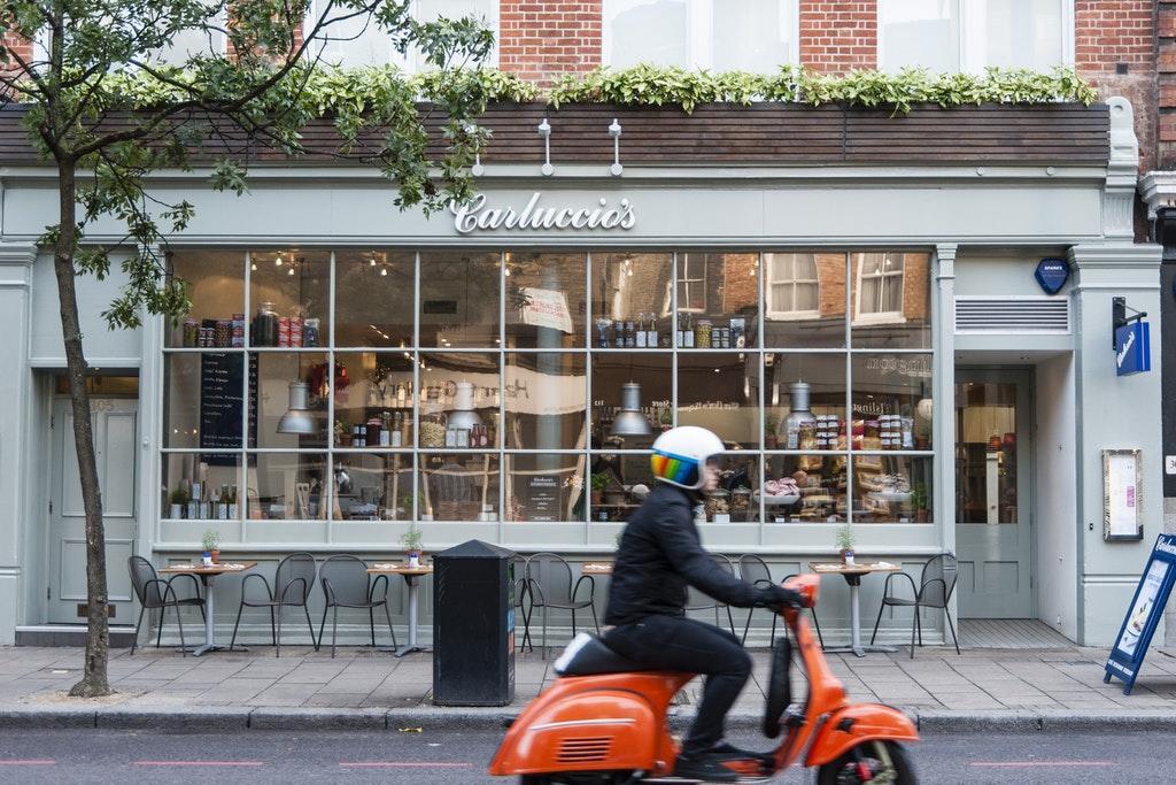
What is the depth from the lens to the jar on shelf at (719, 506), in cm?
1299.2
